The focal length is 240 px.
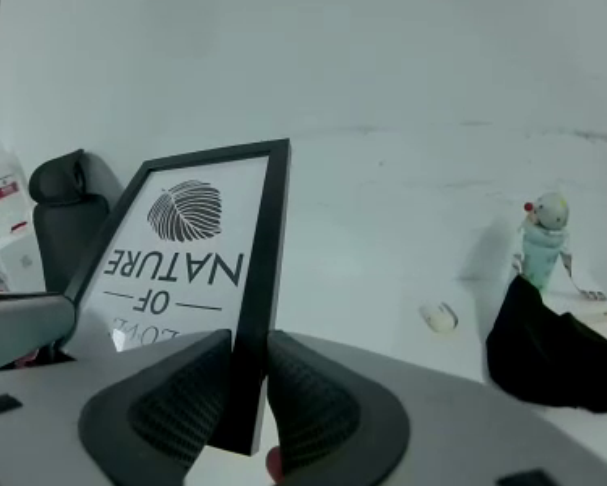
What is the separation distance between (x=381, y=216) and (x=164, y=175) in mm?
421

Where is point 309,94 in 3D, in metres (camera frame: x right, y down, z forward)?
(0.021, -0.270, 0.406)

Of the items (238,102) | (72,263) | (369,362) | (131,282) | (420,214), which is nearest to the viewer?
(369,362)

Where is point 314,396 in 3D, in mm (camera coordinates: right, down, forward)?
(6, 53, 81)

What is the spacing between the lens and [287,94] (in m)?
0.412

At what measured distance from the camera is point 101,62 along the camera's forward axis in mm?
406

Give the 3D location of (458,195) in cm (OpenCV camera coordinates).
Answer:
(30.1, -8.3, 44.3)

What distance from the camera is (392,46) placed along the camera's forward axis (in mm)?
341

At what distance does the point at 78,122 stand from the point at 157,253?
816 mm

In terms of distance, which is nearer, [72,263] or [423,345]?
[423,345]

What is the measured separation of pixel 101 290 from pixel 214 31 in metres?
0.515

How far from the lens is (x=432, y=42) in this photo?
32.5cm

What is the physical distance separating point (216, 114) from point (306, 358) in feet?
1.682

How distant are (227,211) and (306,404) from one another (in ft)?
0.361

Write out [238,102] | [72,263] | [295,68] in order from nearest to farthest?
[295,68] → [238,102] → [72,263]

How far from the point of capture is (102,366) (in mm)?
59

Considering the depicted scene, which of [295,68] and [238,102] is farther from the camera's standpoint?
[238,102]

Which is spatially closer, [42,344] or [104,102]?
[42,344]

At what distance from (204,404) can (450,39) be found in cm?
54.9

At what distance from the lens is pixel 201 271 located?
5.14 inches

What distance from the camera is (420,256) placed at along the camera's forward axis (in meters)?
0.518

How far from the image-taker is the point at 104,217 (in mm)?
534

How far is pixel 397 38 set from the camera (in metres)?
0.332
